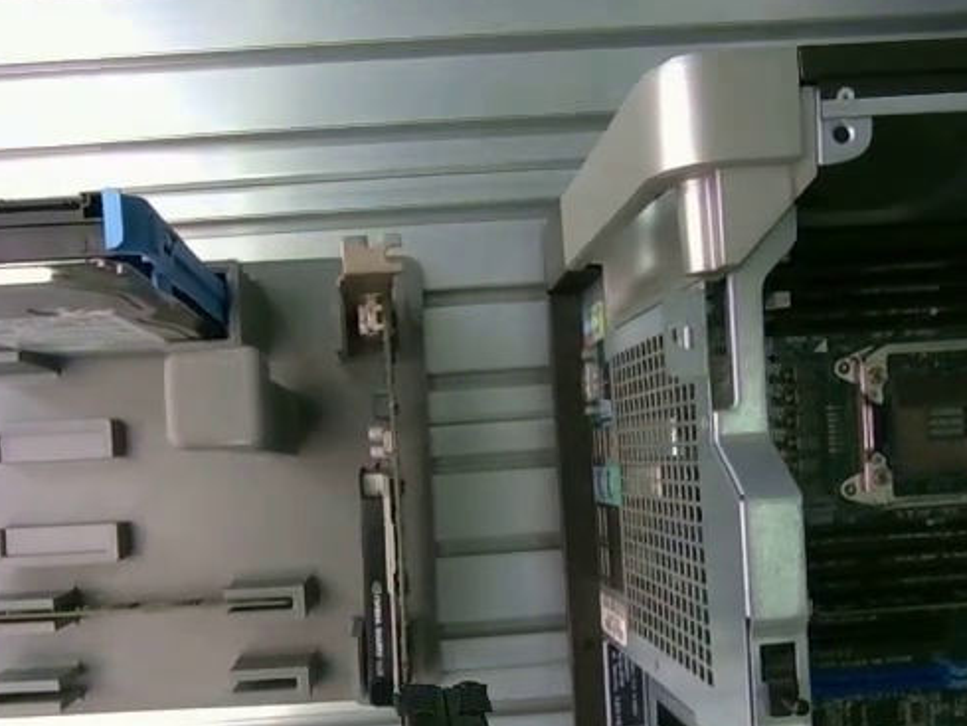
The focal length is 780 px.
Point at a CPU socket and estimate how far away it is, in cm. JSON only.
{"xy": [946, 408], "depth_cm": 35.4}
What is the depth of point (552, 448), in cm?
37.2
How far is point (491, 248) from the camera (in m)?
0.369
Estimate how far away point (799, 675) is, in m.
0.207
